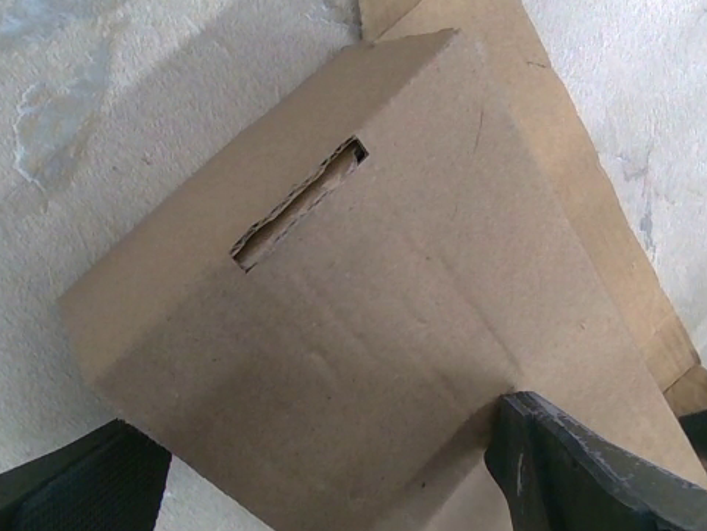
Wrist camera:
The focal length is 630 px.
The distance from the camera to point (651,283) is 0.23 m.
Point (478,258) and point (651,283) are 0.13 m apart.
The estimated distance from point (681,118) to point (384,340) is 0.16 m.
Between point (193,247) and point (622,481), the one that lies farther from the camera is point (193,247).
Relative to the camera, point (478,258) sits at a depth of 0.13 m.
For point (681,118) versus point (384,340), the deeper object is point (681,118).
